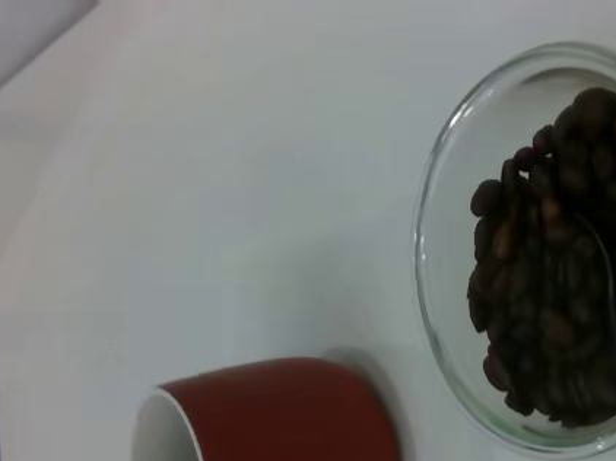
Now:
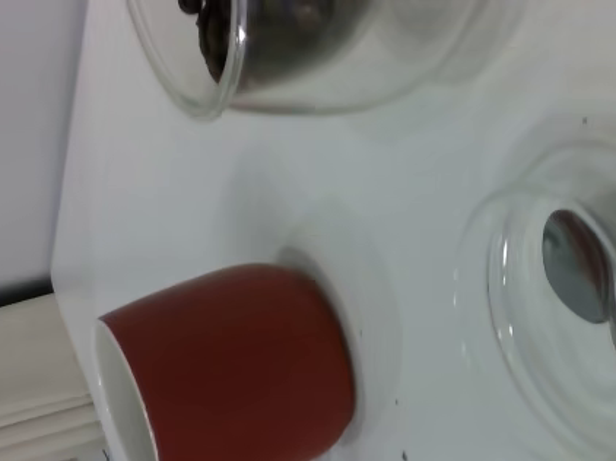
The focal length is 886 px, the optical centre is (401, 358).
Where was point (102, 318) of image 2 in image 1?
[182, 400]
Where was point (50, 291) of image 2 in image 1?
out of view
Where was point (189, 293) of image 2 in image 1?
[272, 393]
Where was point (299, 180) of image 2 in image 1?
[419, 313]
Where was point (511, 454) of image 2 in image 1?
out of view
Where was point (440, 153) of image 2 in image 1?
out of view
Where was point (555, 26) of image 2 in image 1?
out of view
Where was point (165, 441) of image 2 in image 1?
out of view
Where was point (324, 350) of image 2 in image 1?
out of view
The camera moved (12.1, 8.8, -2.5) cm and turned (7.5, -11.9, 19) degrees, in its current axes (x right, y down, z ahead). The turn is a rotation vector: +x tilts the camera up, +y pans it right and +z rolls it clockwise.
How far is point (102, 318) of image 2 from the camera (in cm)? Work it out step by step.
In image 1: (182, 400)
Lens distortion: small
Without the rotation = (182, 400) rotated by (-7.5, 11.9, -19) degrees = (409, 552)
Parallax in x = 409 - 102 = 307 px
Pixels from centre = 409 - 401 = 8 px
Depth = (focal length * move right - pixels from centre * move ahead) / parallax = (886 * 12.1 - 8 * (-2.5)) / 307 = (10720.6 - (-20)) / 307 = 10740.6 / 307 = 35.0 cm
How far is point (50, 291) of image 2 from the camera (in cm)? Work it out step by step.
In image 1: out of view, so can't triangulate
Estimated depth ~ 100.8 cm
